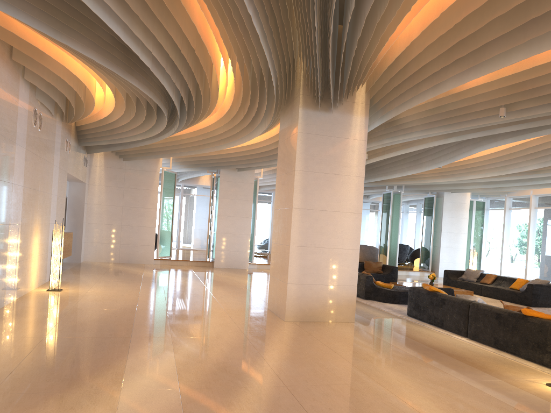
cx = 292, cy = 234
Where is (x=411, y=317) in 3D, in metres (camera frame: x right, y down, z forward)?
(2.26, 1.58, 9.03)

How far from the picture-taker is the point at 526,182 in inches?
606

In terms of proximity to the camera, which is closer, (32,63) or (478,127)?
(32,63)

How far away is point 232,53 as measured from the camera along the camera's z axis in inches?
281

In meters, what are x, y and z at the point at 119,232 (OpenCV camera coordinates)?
(-5.94, -0.05, 16.41)

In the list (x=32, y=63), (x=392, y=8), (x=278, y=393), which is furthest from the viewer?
(x=32, y=63)

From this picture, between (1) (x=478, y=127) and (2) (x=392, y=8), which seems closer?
(2) (x=392, y=8)

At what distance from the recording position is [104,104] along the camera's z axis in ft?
34.5

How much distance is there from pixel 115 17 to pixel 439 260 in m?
16.9

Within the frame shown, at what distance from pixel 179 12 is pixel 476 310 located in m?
5.79

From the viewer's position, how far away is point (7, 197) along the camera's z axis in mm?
7357

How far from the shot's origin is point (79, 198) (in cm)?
1550

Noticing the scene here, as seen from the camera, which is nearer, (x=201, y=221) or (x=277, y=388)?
(x=277, y=388)

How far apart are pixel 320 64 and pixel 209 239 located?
41.9ft

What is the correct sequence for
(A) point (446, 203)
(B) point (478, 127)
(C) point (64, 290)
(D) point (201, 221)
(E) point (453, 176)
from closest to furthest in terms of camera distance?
(B) point (478, 127) → (C) point (64, 290) → (E) point (453, 176) → (A) point (446, 203) → (D) point (201, 221)

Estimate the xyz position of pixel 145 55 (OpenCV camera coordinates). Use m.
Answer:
(-1.86, -2.26, 6.05)

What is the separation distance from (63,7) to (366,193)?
1901 cm

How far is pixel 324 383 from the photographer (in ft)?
15.6

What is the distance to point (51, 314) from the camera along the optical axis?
7.19 m

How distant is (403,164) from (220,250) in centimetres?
700

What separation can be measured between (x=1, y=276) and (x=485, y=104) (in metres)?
8.07

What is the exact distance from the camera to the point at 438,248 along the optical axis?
1975 centimetres

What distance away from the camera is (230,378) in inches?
185
